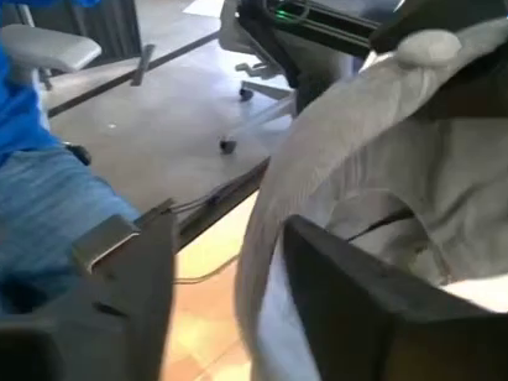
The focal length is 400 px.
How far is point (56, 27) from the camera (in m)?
1.938
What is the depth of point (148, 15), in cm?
275.2
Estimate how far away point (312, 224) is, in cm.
9.7
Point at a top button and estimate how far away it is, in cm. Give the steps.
Position in the image: (430, 48)
Edges: (397, 48), (460, 48)
Apparent size = 460 - 397 = 63 px
Physical size ≈ 1.9 cm
Depth = focal length × physical size / apparent size = 400 × 1.9 / 63 = 12.1 cm
